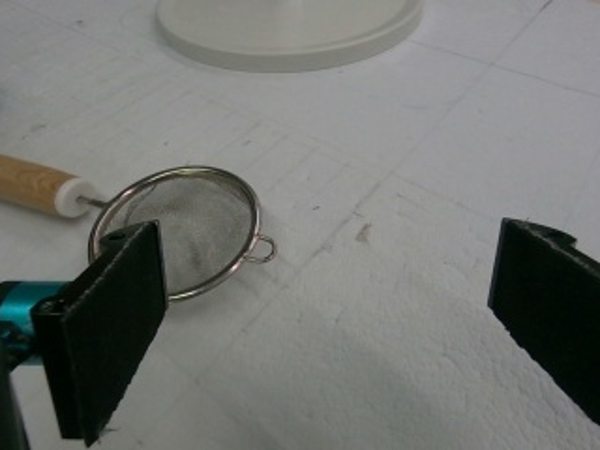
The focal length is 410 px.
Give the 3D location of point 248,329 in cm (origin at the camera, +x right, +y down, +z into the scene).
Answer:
(-1.9, 3.7, 14.5)

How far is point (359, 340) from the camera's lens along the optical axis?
0.464ft

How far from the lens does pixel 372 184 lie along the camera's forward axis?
0.19m

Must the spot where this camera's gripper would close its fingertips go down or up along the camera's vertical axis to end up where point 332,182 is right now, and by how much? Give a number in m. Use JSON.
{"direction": "up", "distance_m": 0.026}

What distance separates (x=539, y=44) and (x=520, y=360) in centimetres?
22.9

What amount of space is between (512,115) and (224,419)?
207 millimetres

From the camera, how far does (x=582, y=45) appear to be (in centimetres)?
26.8

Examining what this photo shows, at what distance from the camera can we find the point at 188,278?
160 millimetres

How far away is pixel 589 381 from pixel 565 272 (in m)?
0.02

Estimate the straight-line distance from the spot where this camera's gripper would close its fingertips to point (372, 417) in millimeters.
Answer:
57

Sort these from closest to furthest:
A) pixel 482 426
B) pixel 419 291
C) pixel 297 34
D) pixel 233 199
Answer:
pixel 482 426
pixel 419 291
pixel 233 199
pixel 297 34

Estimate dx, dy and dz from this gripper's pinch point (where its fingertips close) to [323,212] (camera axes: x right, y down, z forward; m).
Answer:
(0.006, -0.012, 0.068)

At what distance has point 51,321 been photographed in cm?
5.9

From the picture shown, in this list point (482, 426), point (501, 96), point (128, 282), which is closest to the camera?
point (128, 282)

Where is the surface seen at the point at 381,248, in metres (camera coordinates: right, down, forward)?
(0.033, 0.010, 0.167)

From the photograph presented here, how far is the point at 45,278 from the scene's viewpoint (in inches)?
6.36

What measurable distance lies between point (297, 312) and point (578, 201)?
0.436ft

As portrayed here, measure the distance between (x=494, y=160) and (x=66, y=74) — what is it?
0.27 meters

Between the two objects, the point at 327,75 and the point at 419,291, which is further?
the point at 327,75

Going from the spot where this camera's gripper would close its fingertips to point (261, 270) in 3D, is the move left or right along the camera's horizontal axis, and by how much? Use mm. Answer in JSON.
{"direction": "left", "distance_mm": 20}

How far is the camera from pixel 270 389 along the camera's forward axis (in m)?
0.13

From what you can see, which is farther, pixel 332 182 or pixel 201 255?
pixel 332 182

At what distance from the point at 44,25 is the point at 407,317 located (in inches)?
14.28

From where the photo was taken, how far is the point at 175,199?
189 mm

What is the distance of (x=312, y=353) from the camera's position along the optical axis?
13.9 cm

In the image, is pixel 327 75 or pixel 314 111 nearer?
pixel 314 111

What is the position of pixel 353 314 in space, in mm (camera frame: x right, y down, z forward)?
(19, 32, 148)
